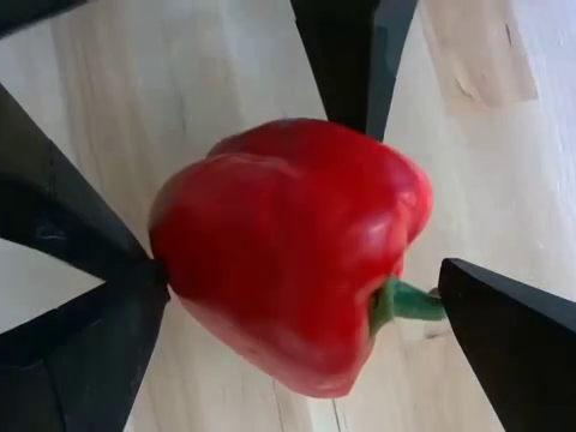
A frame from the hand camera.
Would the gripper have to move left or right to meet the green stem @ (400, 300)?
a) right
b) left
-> a)
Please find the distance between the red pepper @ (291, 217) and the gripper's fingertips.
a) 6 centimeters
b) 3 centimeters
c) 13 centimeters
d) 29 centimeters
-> b)
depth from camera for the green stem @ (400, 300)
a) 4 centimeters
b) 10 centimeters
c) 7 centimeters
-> b)
